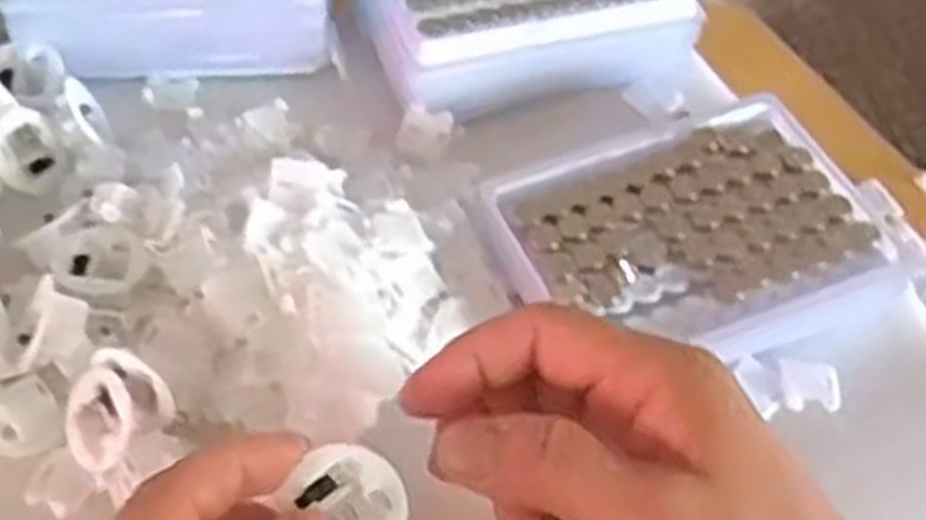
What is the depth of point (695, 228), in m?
0.400
